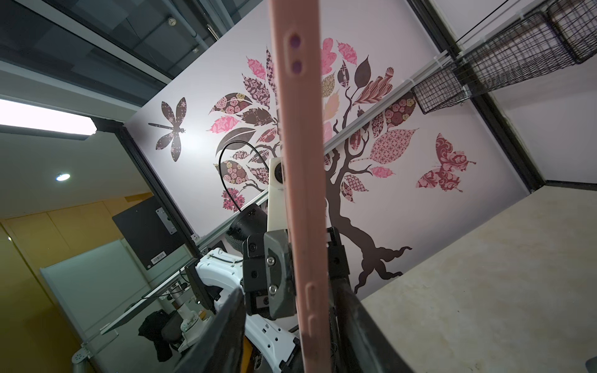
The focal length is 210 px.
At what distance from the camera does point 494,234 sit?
0.56 meters

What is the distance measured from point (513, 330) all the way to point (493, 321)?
29 mm

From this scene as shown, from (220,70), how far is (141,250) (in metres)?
0.70

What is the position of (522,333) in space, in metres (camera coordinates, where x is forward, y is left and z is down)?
(0.354, -0.394, 0.248)

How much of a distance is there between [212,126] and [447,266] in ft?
2.70

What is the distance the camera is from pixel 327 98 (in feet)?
2.30

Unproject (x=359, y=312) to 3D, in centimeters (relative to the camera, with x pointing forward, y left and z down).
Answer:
(7.3, -2.4, 4.4)

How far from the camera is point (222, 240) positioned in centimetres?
75.9

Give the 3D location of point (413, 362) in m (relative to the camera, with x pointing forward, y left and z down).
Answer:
(0.420, -0.248, 0.349)

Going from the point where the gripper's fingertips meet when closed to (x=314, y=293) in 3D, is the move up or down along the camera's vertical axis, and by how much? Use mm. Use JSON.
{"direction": "up", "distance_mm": 17}

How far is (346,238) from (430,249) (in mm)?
277

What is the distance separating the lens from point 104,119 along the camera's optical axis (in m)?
0.70

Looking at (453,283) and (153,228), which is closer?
(453,283)

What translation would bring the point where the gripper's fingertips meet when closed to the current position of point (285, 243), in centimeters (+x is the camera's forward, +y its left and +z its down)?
(7.0, 0.2, -0.2)

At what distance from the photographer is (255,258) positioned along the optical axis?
197 mm

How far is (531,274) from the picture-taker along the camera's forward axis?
42.1 centimetres

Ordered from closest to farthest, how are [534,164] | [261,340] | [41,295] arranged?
[261,340] → [534,164] → [41,295]

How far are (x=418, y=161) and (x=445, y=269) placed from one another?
0.31 meters

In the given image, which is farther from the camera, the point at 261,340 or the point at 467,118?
the point at 467,118

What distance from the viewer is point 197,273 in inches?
17.93

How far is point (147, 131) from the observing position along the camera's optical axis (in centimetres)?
76.7

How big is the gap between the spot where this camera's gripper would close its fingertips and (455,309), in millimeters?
555

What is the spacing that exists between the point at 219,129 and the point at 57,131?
0.41 meters

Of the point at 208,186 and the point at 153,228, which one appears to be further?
the point at 153,228

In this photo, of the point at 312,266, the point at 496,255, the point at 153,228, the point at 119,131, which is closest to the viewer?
the point at 312,266

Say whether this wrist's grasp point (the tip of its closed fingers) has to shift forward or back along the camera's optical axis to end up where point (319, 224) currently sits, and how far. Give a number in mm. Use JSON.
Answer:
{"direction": "back", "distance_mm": 38}

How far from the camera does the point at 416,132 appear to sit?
68.2 cm
